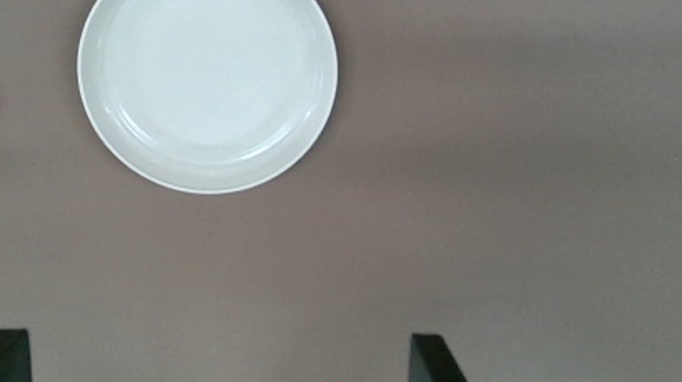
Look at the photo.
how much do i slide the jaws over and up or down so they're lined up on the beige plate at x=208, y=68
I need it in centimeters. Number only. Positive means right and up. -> (-3.4, 5.4)
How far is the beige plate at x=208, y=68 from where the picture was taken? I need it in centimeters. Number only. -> 51.4
